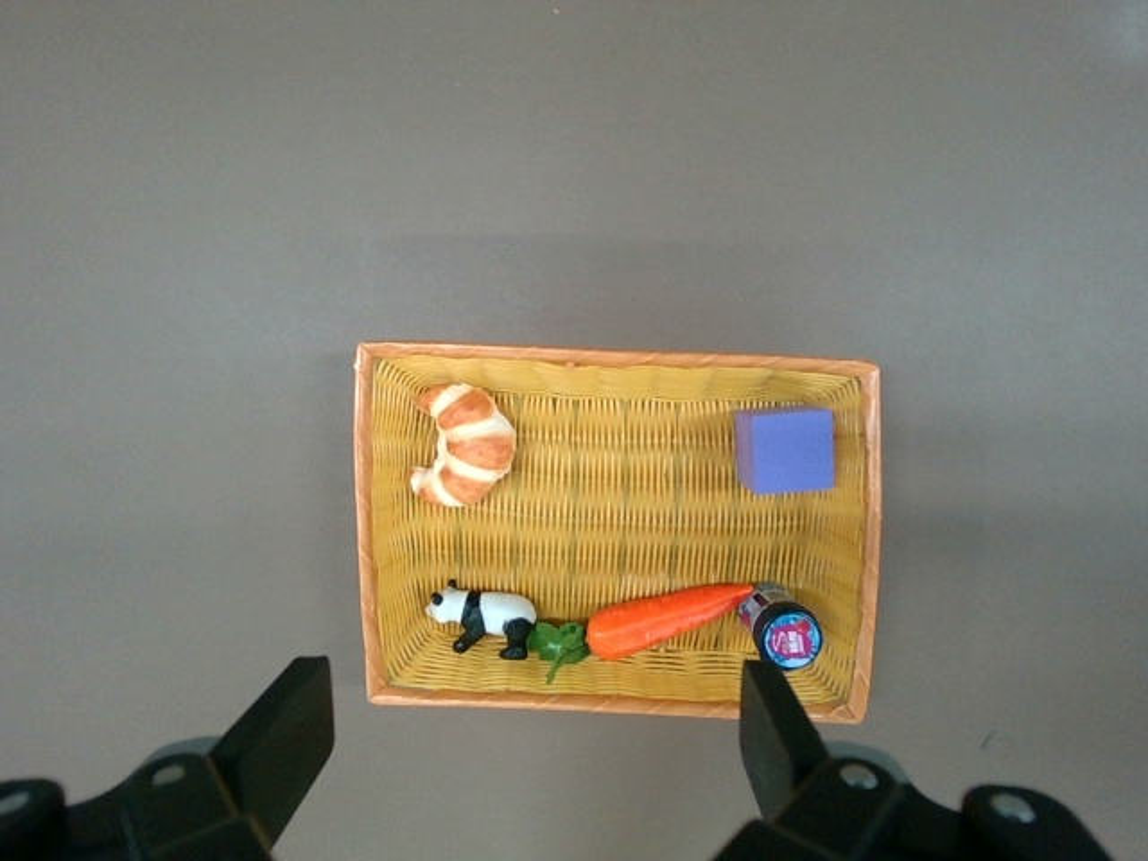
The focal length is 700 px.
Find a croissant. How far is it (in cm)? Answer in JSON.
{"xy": [476, 434], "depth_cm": 53.8}
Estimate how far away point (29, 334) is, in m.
0.59
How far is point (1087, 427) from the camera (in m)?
0.58
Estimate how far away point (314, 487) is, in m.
0.60
